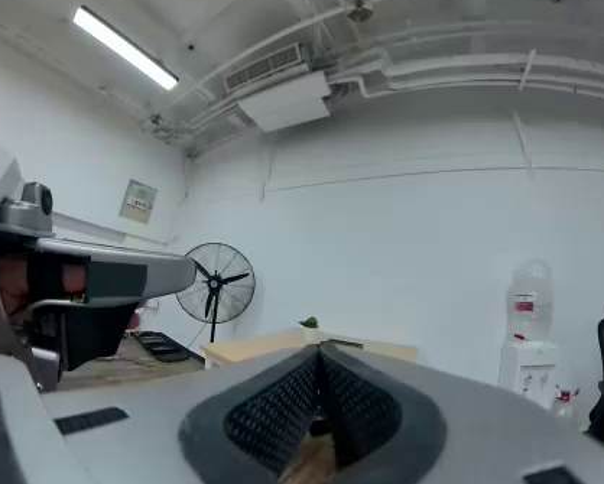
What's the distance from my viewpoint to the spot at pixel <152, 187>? 2.82 m
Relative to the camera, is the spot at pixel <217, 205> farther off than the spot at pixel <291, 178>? yes
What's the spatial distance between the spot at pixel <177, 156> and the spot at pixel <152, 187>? 0.65 m
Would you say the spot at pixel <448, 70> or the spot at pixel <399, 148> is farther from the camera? the spot at pixel <399, 148>
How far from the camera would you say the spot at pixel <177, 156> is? 3.12 m
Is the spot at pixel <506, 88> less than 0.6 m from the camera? no
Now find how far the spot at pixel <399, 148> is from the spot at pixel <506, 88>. 1.30 m
